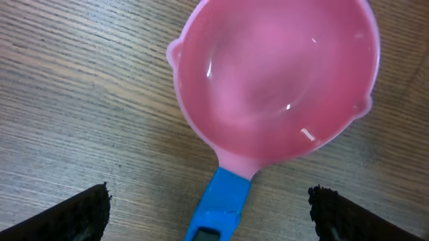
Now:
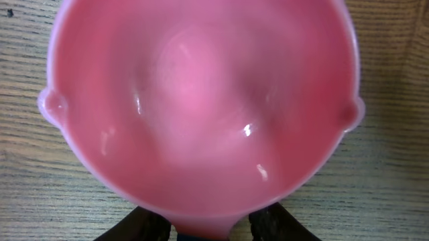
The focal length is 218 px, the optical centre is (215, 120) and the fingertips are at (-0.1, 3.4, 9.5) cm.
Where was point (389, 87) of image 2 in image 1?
[394, 100]
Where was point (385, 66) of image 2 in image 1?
[395, 84]
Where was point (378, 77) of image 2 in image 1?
[388, 91]
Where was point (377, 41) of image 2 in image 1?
[394, 63]
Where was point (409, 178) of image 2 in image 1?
[391, 174]
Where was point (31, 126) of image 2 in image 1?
[119, 67]
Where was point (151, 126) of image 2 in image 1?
[212, 88]
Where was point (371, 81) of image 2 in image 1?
[382, 93]
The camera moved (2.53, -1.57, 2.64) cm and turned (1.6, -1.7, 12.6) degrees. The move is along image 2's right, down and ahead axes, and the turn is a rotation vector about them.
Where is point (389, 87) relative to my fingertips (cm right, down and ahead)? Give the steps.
In image 1: (394, 100)
Lens distortion: small
Without the rotation = (394, 100) rotated by (-1.6, 1.7, -12.6) degrees = (396, 66)
Parallax in y = 66 - 87 = -21 px
Pixels from centre = 66 - 120 = -54 px
Depth = (focal length * move down - pixels from centre * move ahead) / parallax = (218 * (-1.57) - (-54) * 2.64) / (-21) = (-342.26 - (-142.56)) / (-21) = -199.7 / (-21) = 9.5 cm
Right of the camera = (x - centre x) * depth / focal length = (389 - 215) * 9.5 / 218 = 7.6 cm
Down from the camera = (y - centre y) * depth / focal length = (87 - 120) * 9.5 / 218 = -1.4 cm
From the fingertips = (right, down, depth) - fingertips = (7.6, -1.4, 9.5) - (-0.1, 3.4, 9.5) = (7.7, -4.8, 0.0) cm
Between the fingers? no
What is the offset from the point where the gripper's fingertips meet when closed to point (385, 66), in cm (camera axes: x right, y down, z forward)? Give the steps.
In image 1: (395, 84)
Lens distortion: small
Without the rotation = (395, 84) rotated by (-1.6, 1.7, -12.6) degrees = (393, 50)
Parallax in y = 50 - 66 = -16 px
Pixels from centre = 50 - 120 = -70 px
Depth = (focal length * move down - pixels from centre * move ahead) / parallax = (218 * (-1.57) - (-70) * 2.64) / (-16) = (-342.26 - (-184.8)) / (-16) = -157.46 / (-16) = 9.8 cm
Right of the camera ~ 7.8 cm
Down from the camera ~ -2.5 cm
From the fingertips = (right, down, depth) - fingertips = (7.8, -2.5, 9.8) - (-0.1, 3.4, 9.5) = (7.9, -5.9, 0.3) cm
Between the fingers? no
